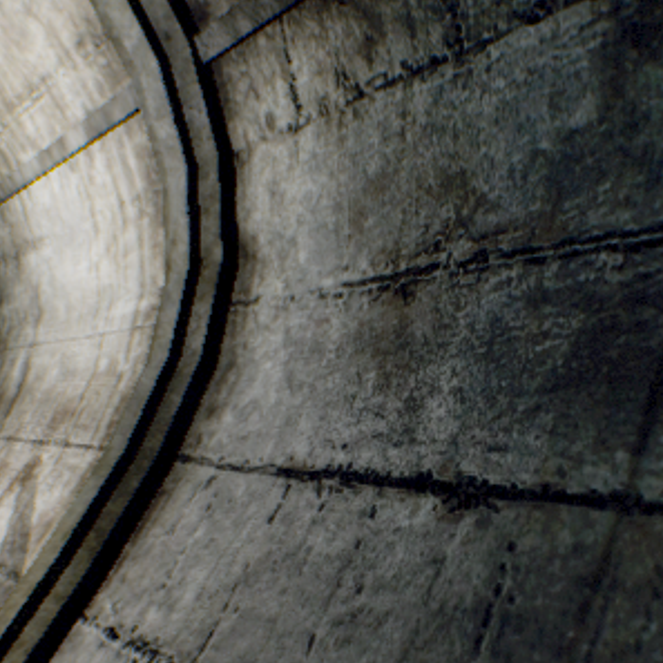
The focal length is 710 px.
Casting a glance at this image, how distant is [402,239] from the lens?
117 centimetres

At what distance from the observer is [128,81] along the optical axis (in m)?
1.88

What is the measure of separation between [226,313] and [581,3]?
90cm

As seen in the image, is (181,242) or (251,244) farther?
(181,242)

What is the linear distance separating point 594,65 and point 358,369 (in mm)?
539

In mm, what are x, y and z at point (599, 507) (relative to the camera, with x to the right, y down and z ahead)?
(276, 181, 683)

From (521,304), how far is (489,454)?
0.69ft

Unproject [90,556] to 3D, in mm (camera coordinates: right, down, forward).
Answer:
(-434, 426, 1379)

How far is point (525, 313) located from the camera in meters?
0.91

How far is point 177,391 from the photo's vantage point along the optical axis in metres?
1.53

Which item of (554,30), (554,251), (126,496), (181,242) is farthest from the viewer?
(181,242)

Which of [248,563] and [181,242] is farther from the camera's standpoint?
[181,242]

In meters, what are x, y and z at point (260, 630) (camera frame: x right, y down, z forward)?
(-0.10, 0.41, 0.95)

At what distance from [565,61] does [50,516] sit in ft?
4.80

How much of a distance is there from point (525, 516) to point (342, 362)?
20.0 inches

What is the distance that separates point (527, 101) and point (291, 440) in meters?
0.62

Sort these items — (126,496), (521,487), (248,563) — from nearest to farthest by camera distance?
1. (521,487)
2. (248,563)
3. (126,496)

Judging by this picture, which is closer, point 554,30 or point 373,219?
point 554,30

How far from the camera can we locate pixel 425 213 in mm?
1147

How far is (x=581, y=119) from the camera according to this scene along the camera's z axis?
0.92m

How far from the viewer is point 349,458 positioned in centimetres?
105

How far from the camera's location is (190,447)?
4.75 ft

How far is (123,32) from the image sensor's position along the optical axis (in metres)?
1.68
